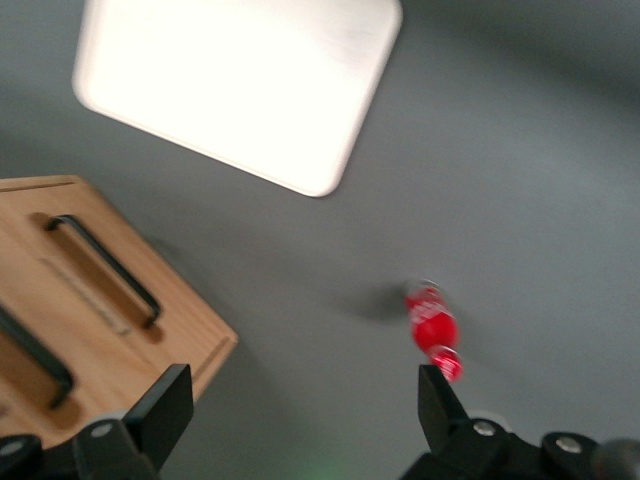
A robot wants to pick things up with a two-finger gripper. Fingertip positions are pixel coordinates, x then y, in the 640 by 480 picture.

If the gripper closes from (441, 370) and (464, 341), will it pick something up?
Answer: Yes

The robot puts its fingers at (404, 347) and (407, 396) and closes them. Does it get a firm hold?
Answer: No

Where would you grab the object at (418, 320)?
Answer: [[409, 350], [474, 351]]

